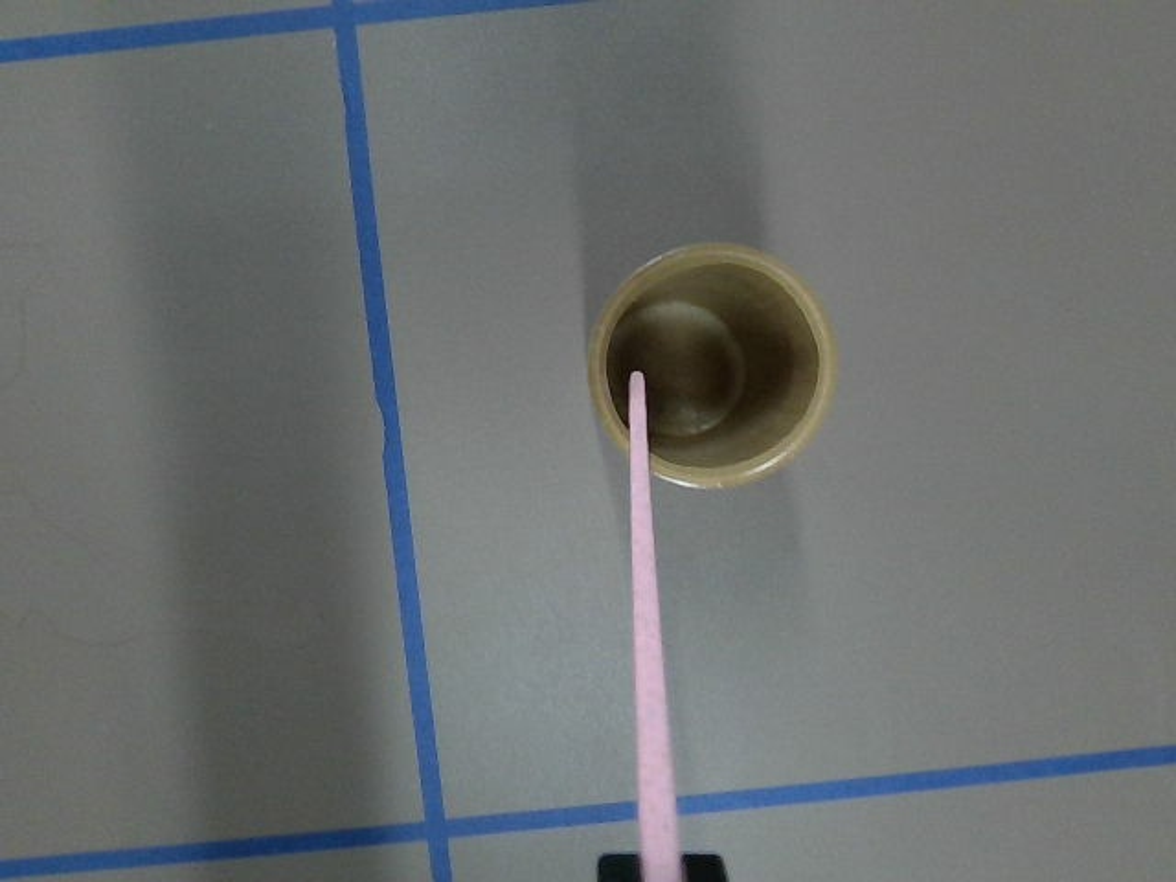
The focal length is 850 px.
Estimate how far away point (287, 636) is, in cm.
41.2
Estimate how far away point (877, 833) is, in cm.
41.9
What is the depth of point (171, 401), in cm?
40.4
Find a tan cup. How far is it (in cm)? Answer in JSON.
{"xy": [728, 339], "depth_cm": 37.6}
